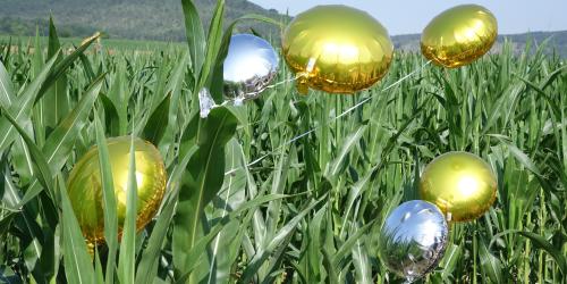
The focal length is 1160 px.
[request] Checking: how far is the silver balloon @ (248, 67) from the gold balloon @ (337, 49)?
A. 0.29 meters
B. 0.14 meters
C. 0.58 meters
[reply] A. 0.29 meters
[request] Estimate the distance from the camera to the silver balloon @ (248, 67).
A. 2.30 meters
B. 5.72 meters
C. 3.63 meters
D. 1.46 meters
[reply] C. 3.63 meters
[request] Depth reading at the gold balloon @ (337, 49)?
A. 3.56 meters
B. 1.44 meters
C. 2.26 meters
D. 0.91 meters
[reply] A. 3.56 meters
